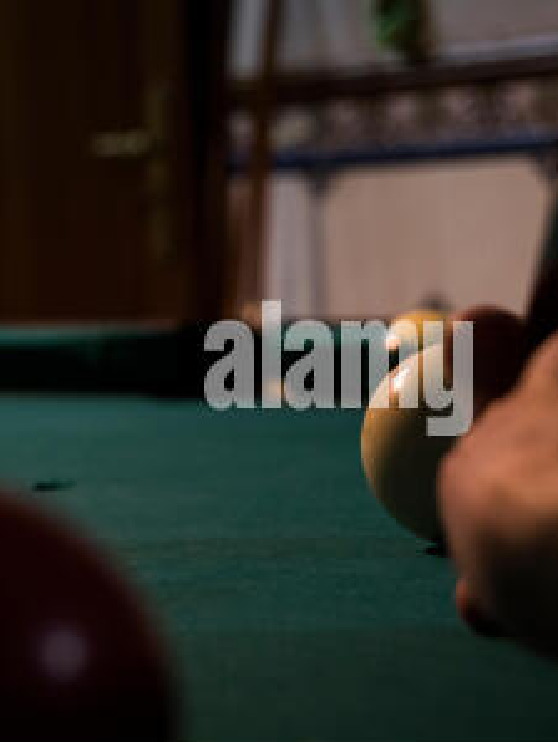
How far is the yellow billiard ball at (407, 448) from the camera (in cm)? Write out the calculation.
Opposite edges: (392, 374), (441, 541)
Physical size ≈ 4.4 cm
Apparent size = √((441 - 392)² + (541 - 374)²) = 174 px
Focal length ≈ 2300 px
Depth = focal length · physical size / apparent size = 2300 · 4.4 / 174 = 58.2 cm
